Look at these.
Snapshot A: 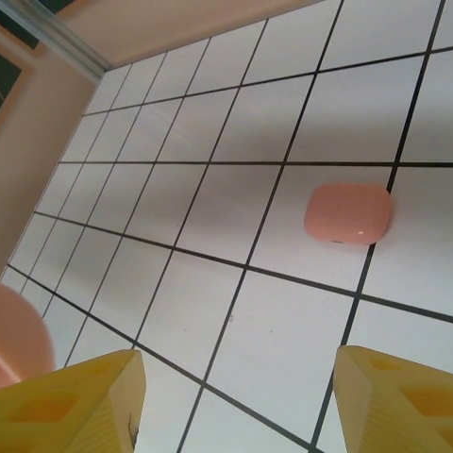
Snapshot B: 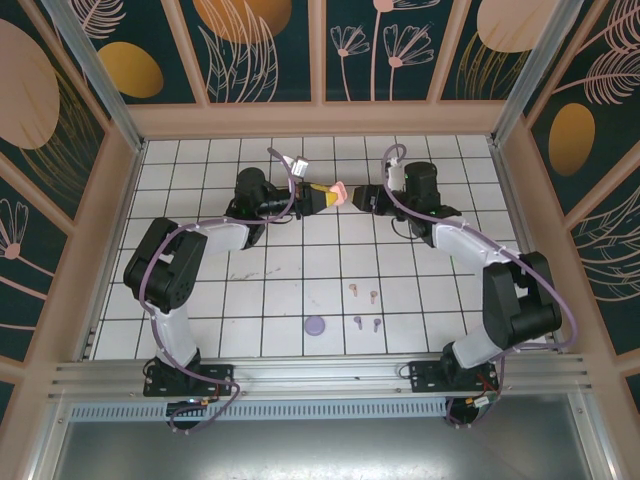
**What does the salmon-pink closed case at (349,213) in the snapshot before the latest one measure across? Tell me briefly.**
Roughly 6.0 cm.

